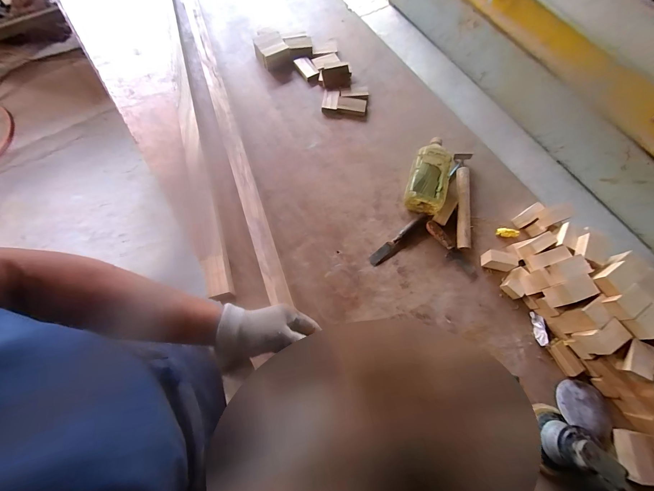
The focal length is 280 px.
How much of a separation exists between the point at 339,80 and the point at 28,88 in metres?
2.00

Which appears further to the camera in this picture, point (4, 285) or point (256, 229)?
point (256, 229)

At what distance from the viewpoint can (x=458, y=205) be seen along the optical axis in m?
0.69

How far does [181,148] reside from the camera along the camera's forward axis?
0.72 meters

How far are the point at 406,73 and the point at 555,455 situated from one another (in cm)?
101.4

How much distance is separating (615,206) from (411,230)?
1546 millimetres

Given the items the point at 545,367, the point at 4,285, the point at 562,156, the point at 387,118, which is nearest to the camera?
the point at 4,285

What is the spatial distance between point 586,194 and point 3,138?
320.5cm

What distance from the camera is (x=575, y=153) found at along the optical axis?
151.0cm

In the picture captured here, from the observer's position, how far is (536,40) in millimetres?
1439

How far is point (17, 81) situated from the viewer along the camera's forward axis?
163.0cm

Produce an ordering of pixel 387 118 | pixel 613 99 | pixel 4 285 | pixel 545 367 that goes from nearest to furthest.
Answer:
pixel 4 285 < pixel 545 367 < pixel 387 118 < pixel 613 99

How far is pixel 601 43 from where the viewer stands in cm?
138.1

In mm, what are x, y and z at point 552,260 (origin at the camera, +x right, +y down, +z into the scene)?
(463, 31, 576)

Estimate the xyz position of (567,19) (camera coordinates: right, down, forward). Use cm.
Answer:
(118.8, -111.8, 138.7)

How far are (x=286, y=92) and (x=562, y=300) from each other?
86.3 cm

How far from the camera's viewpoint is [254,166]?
75.1 centimetres

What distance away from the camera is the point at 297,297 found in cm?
61.6

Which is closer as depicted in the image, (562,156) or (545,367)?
(545,367)

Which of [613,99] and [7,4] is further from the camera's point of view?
[7,4]

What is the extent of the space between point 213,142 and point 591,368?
98.8 cm

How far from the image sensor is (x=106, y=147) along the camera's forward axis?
1.57 meters

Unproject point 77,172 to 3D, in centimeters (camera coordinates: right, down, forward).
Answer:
(-137.7, -40.1, 154.1)
